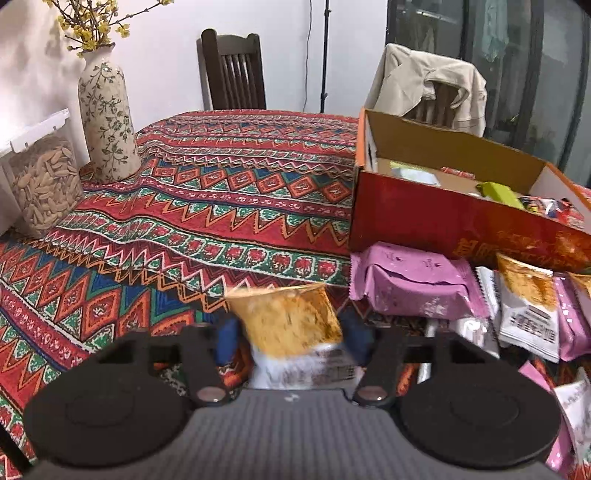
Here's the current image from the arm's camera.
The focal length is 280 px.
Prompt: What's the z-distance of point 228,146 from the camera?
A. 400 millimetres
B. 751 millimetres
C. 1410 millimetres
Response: A

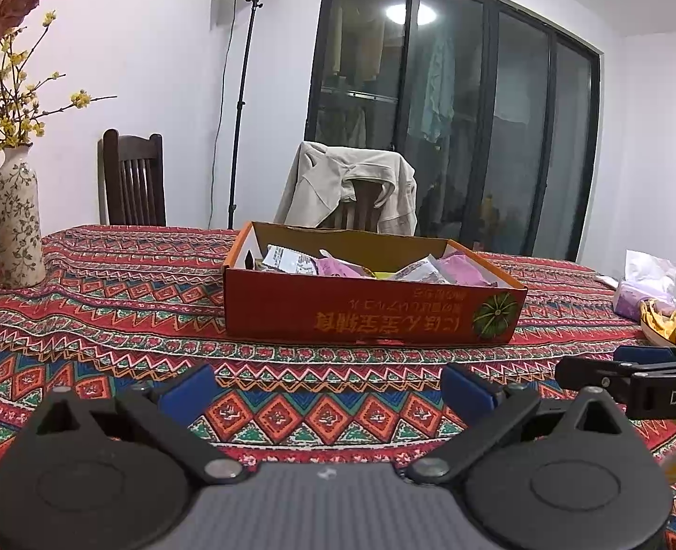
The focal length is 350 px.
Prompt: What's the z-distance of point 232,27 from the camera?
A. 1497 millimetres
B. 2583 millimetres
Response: A

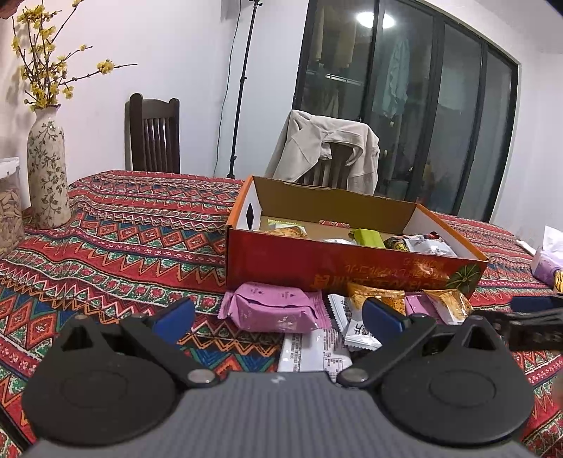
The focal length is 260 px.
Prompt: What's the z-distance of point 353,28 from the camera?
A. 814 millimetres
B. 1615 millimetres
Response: B

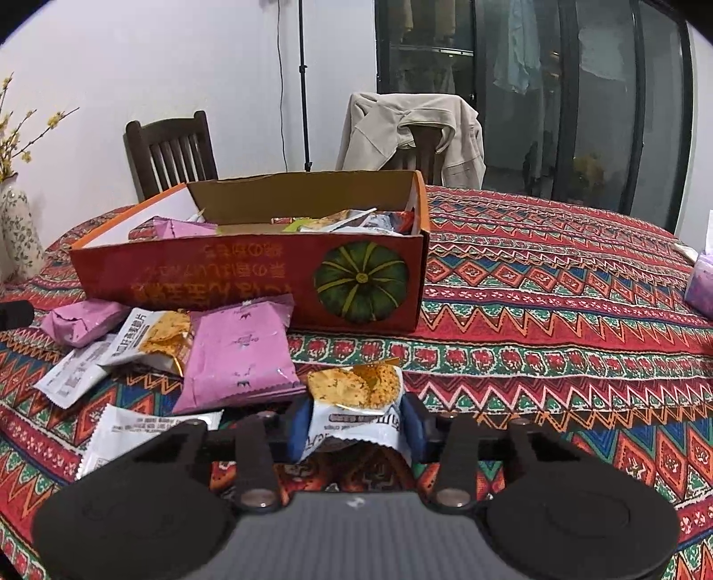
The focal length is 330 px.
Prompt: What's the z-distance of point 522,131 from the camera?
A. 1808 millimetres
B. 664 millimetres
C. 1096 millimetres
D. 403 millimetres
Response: A

